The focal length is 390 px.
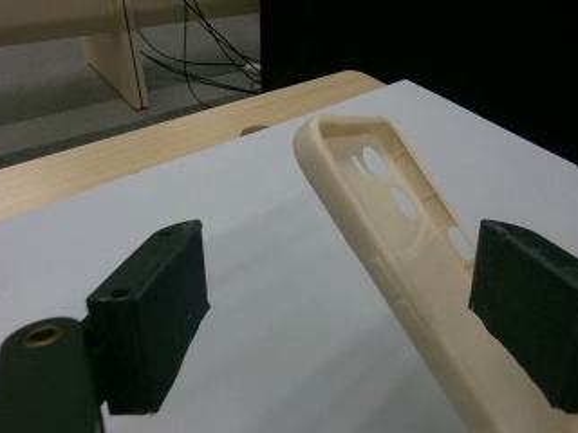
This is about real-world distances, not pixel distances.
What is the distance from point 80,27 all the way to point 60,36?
0.242 feet

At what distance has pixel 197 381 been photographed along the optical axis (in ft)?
0.74

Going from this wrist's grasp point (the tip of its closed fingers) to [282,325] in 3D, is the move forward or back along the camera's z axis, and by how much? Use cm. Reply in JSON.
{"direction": "forward", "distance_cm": 14.5}

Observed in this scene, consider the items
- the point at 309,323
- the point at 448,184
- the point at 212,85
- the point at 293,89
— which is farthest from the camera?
the point at 212,85

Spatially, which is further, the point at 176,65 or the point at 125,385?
the point at 176,65

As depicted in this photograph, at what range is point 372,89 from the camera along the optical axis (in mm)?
569

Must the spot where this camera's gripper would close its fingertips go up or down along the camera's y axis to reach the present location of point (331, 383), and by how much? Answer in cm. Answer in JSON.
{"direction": "down", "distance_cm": 9.2}

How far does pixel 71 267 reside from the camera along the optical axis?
277 millimetres

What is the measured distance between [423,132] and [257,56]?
175.4 centimetres

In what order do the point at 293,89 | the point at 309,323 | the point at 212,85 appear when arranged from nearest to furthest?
the point at 309,323 < the point at 293,89 < the point at 212,85

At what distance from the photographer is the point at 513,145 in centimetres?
43.9

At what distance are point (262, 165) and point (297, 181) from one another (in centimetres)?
3.9

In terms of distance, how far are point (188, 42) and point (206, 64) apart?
213 millimetres

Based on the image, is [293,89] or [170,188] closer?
[170,188]

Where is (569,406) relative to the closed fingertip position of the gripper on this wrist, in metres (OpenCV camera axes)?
(0.037, 0.028, -0.043)

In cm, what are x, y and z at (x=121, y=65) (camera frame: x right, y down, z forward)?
(-67.8, -61.4, 162.3)

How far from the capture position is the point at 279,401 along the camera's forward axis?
0.731 feet

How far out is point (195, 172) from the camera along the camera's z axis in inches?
14.39

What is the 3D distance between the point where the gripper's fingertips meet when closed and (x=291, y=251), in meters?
0.19

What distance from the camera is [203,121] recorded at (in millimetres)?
467

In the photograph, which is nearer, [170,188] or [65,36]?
[170,188]

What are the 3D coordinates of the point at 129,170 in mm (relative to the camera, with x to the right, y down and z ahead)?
(-156, -45, 391)

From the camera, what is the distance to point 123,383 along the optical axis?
0.07 meters

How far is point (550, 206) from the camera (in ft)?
1.20

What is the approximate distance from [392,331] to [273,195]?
156 mm

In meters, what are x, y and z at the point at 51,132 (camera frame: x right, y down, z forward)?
(-0.910, -0.323, 1.542)

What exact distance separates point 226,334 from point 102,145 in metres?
0.27
